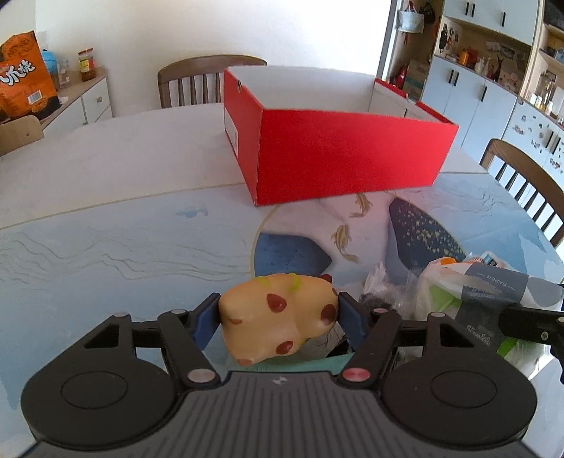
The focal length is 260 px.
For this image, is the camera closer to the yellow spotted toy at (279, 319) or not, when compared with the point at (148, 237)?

yep

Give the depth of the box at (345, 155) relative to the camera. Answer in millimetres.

260mm

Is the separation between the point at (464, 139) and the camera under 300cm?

yep

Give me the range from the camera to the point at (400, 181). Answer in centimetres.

32.2cm

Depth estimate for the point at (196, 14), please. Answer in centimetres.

73.5cm

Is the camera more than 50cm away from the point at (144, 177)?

nope

